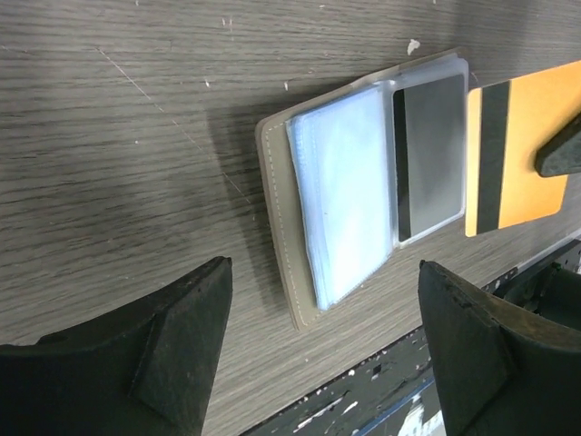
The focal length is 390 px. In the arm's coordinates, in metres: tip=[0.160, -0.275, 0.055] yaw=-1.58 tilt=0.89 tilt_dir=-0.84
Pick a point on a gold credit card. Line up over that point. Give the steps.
Gold credit card: at (521, 108)
Spot straight below the gripper: (288, 250)
Gap right in the image ≈ 0.089 m
Gap up in the image ≈ 0.057 m
Image right, in the arm's axes = (cos(yaw), sin(yaw)) = (cos(-1.58), sin(-1.58)) = (-0.009, -1.000)
Image up, in the arm's axes = (-sin(yaw), cos(yaw)) = (1.000, -0.009)
Move = gap right × image right + gap up × image up = 0.089 × (-0.009, -1.000) + 0.057 × (1.000, -0.009) = (0.056, -0.090) m
Target = tip + move = (0.160, -0.275) + (0.056, -0.090) = (0.216, -0.365) m
Length of the move = √(0.056² + (-0.090)²) = 0.106 m
Lined up to begin with (within 0.02 m)? 0.106 ≥ 0.02, so no
